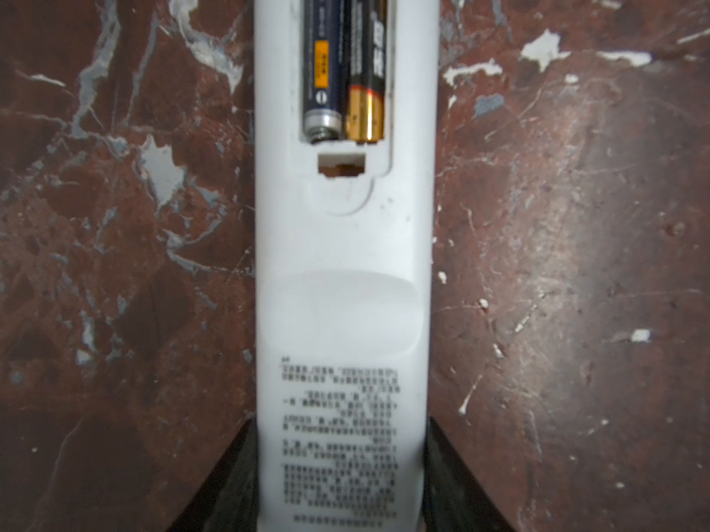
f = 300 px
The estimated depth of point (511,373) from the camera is 9.5 cm.
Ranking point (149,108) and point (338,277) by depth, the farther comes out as point (149,108).
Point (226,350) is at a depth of 10.2 cm.
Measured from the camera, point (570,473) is 9.6 cm away.
